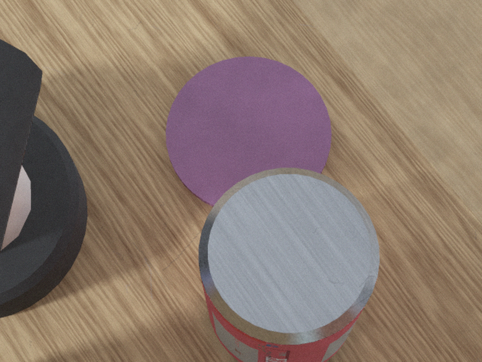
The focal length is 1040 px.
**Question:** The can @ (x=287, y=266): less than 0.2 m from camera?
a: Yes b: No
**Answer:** b: No

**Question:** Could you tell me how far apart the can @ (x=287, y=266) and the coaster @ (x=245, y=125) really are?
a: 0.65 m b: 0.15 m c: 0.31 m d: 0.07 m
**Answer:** b: 0.15 m

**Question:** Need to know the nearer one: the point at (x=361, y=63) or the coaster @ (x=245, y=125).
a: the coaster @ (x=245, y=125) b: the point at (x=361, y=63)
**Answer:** a: the coaster @ (x=245, y=125)

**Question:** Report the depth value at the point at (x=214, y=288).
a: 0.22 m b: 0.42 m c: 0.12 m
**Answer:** b: 0.42 m

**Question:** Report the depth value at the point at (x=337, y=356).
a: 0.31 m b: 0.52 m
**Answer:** b: 0.52 m

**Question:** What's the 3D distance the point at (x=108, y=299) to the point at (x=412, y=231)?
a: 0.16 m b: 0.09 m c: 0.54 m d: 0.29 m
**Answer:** a: 0.16 m

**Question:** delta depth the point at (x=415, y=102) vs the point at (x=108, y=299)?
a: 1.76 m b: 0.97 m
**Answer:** b: 0.97 m

